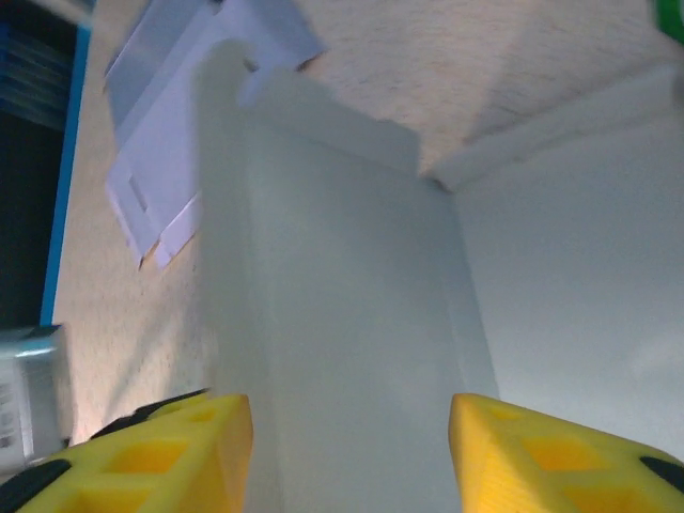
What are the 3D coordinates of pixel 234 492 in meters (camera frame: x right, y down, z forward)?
(-0.022, 0.046, 0.082)

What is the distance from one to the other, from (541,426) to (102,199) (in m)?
0.606

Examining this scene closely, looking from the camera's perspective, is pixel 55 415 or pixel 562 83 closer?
pixel 55 415

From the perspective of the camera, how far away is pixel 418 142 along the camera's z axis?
0.849ft

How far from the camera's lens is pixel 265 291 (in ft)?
0.496

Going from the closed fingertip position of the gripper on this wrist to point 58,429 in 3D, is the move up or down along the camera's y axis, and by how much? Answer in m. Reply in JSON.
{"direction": "down", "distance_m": 0.020}

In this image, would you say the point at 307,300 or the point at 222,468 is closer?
the point at 222,468

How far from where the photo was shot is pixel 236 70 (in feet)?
0.558

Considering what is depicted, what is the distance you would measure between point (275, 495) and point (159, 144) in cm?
41.4

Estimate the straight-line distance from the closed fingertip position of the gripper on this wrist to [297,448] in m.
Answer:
0.060

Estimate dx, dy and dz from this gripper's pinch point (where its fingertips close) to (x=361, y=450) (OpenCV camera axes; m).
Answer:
(0.006, 0.039, 0.069)

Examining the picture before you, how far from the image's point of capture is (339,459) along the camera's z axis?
153mm

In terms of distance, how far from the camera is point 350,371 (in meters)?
0.170

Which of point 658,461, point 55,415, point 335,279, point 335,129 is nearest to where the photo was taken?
point 658,461

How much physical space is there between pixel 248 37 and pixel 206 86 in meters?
0.279

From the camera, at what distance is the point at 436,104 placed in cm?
29.6

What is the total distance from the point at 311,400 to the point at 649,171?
0.211 metres

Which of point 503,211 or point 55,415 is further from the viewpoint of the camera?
point 503,211

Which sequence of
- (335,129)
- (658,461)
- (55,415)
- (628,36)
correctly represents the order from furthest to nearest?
(628,36) > (335,129) > (55,415) > (658,461)

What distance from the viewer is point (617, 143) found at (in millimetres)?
230

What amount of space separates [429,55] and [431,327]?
204 millimetres

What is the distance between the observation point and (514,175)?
25.9 centimetres

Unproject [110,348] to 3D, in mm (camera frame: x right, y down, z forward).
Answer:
(-273, 103, 487)

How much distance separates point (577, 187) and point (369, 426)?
17.9 centimetres

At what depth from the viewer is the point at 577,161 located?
0.787 feet

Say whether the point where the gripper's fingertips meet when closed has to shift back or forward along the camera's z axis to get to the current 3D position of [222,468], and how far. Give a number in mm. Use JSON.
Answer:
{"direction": "back", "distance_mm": 18}

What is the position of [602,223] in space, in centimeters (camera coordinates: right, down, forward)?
(14.3, -2.0, 22.9)
